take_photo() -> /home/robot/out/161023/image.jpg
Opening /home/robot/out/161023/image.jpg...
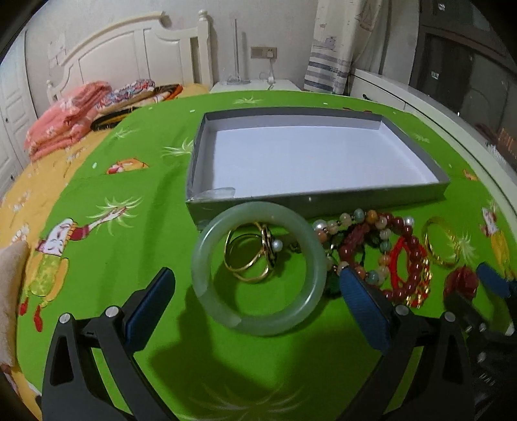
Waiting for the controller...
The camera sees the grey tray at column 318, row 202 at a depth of 0.141 meters.
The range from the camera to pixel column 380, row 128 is 0.276 meters.
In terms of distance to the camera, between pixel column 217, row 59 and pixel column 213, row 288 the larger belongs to pixel column 217, row 59.
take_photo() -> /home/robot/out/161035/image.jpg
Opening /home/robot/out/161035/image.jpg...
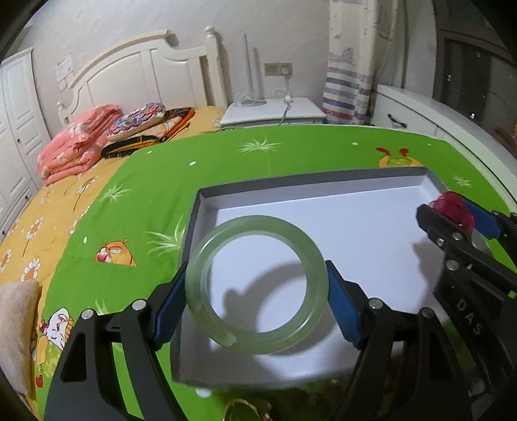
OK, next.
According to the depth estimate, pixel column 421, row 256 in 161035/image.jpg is 0.138 meters from the camera.
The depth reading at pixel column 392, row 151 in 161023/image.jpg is 0.238 meters.
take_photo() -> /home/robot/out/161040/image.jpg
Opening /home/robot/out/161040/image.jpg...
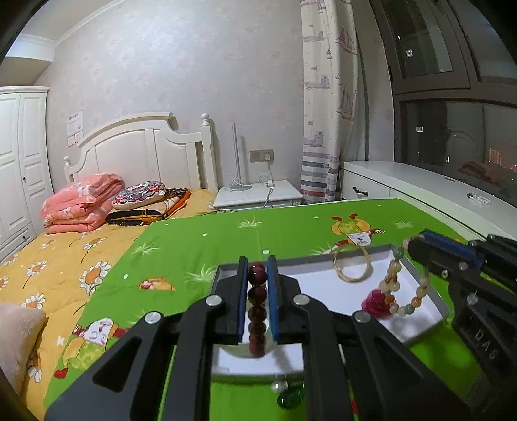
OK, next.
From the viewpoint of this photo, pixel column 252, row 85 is 1.251 meters away.
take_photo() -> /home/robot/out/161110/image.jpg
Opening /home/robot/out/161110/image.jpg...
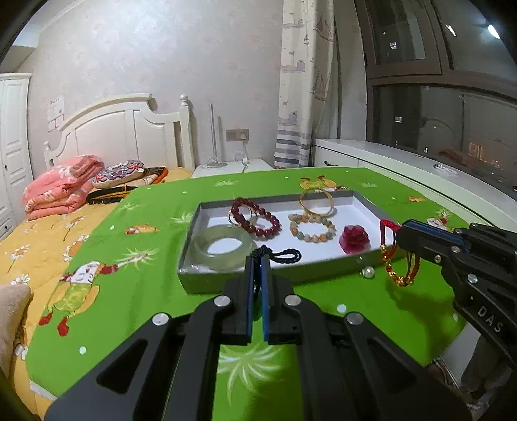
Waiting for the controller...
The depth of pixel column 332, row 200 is 0.333 meters.
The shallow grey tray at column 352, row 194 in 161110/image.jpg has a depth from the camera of 0.356 meters.
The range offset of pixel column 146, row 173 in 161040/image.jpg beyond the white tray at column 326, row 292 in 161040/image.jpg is 1.120 meters.
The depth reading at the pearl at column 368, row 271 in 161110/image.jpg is 0.195 meters.
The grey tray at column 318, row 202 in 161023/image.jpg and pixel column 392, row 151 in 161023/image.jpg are 0.200 meters apart.
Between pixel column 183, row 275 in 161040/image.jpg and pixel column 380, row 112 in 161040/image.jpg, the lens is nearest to pixel column 183, row 275 in 161040/image.jpg.
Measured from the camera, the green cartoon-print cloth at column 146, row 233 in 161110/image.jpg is 0.303 meters away.
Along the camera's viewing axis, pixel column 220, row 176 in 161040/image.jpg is 1.473 meters out.
